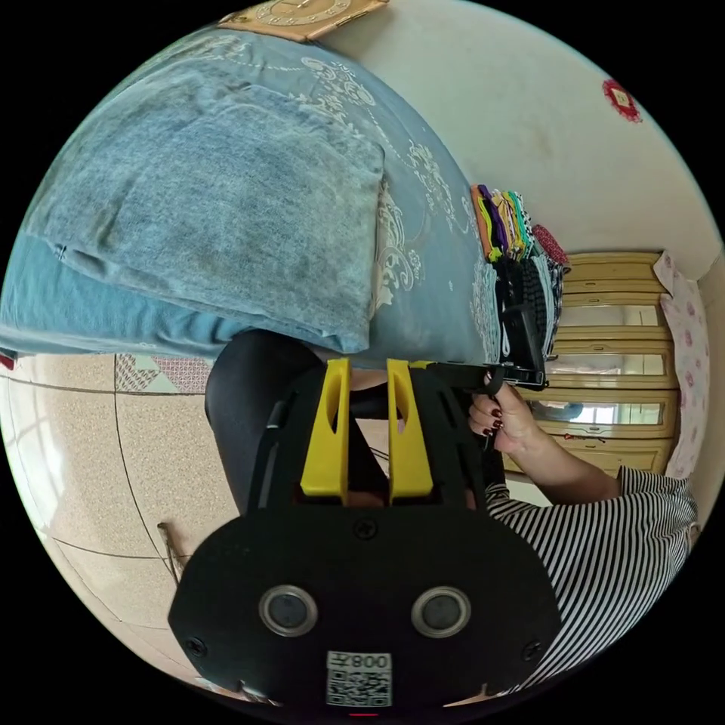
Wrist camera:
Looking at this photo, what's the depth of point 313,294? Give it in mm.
Somewhere near 184 mm.
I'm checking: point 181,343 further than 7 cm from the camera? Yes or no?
Yes.
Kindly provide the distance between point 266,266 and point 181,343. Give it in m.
Best guess: 0.122 m.
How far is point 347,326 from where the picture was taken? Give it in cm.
About 21.5 cm from the camera.
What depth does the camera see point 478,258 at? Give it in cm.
The camera is 73.7 cm from point 478,258.
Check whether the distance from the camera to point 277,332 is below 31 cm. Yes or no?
Yes.
